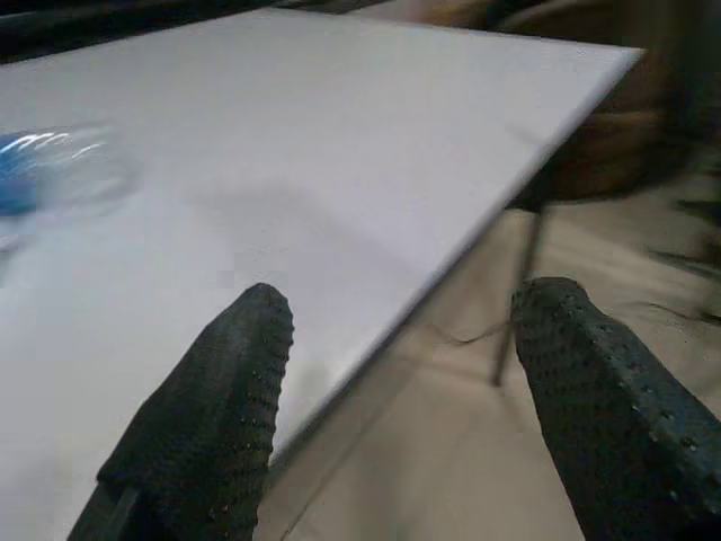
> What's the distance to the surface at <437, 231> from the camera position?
Somewhere near 0.298m.
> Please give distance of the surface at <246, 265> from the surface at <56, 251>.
Roughly 0.126m in a straight line.
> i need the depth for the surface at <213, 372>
The surface at <213, 372> sits about 0.070m away.
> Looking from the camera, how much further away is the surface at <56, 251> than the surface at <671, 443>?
Depth difference is 0.232m.
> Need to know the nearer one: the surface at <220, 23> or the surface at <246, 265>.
The closer one is the surface at <246, 265>.
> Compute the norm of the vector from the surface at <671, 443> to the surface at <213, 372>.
I'd say 0.063m.
